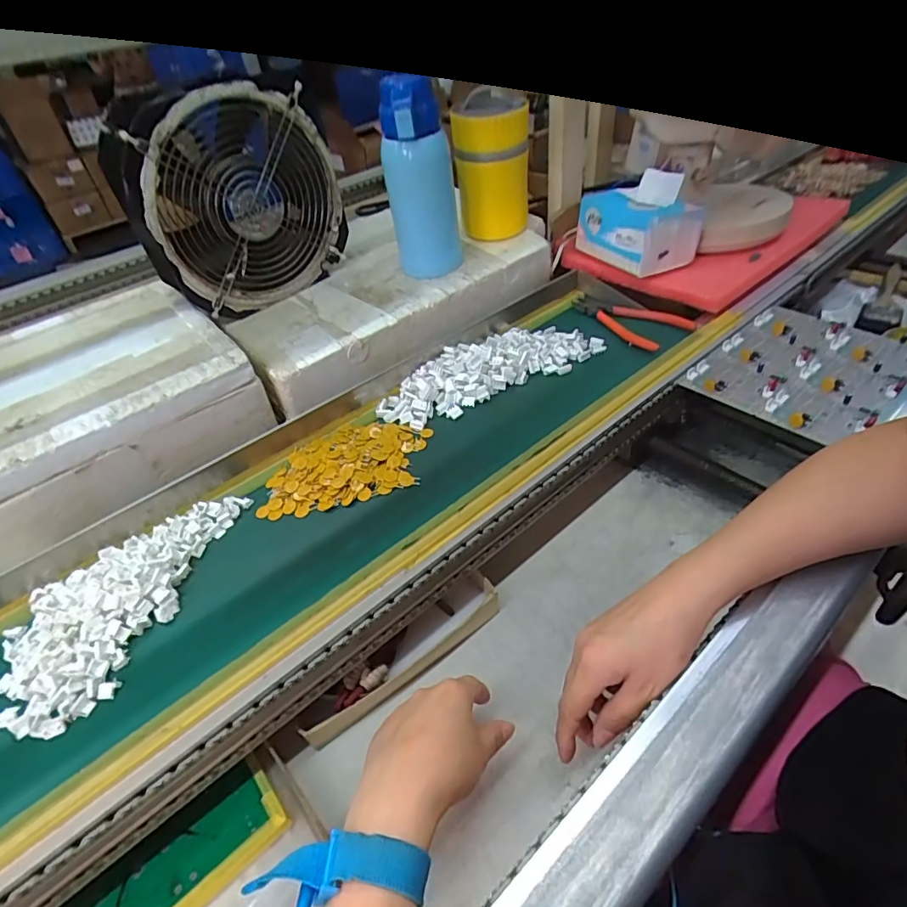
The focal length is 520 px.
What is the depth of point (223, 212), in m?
0.56
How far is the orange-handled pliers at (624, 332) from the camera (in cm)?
64.1
